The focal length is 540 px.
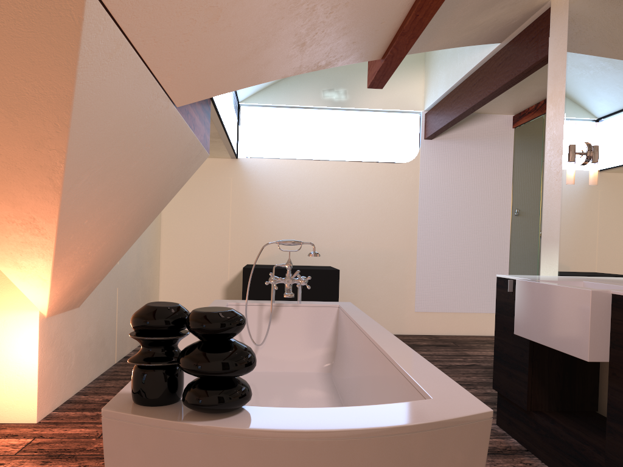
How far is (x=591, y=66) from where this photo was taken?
2.82 metres

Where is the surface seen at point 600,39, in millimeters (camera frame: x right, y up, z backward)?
(1477, 1102, -2759)

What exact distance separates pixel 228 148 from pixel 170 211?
3.54 ft

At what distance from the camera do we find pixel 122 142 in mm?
2036

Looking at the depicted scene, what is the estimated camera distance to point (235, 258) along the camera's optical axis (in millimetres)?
5903

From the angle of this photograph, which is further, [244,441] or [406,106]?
[406,106]

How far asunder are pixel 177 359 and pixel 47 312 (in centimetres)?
215

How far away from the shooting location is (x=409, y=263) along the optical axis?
6.04m

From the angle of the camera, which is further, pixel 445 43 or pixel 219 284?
pixel 219 284

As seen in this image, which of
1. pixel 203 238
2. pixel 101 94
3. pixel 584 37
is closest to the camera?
pixel 101 94

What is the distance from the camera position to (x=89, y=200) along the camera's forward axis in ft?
7.16

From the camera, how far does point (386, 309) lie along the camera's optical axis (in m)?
6.04

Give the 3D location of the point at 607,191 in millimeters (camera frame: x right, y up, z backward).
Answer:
(1446, 312, -2633)

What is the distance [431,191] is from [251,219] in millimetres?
2026

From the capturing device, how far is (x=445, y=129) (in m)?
5.52

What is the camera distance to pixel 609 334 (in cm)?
200

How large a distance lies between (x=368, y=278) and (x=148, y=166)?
3820mm

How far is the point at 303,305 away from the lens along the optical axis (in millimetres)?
3050

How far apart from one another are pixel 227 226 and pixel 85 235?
3.44m

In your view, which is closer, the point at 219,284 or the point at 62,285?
the point at 62,285

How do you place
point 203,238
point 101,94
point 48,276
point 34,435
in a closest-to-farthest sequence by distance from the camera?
point 101,94 < point 48,276 < point 34,435 < point 203,238

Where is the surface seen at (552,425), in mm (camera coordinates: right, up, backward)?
(1097, -775, -2451)

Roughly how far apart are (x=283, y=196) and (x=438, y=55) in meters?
2.19
